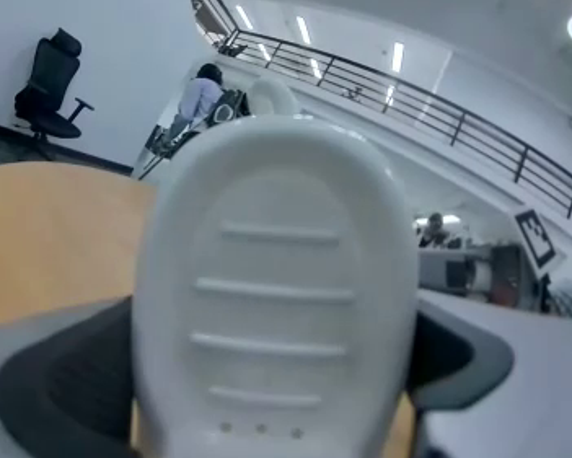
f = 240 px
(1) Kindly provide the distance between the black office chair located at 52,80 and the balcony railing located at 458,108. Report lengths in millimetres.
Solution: 4930 millimetres
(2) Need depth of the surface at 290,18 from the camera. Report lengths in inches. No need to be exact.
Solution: Roughly 133 inches from the viewpoint.
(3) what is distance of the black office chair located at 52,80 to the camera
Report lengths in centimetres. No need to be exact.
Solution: Approximately 113 centimetres.
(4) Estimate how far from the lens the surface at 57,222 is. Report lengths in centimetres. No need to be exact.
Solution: The depth is 29 centimetres.
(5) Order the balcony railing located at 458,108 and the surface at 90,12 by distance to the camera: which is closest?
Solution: The surface at 90,12.
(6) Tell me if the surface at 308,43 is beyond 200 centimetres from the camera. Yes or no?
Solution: Yes.
